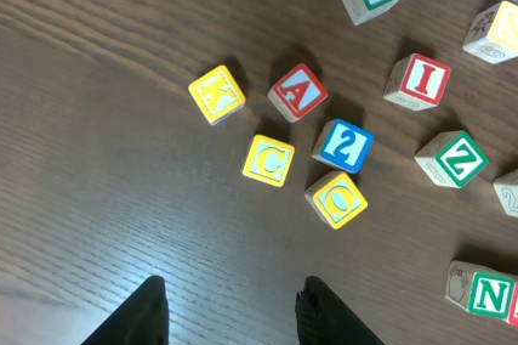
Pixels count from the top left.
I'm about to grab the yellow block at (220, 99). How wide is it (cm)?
Approx. 3.0 cm.
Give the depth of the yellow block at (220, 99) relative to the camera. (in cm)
Approx. 27.3 cm.
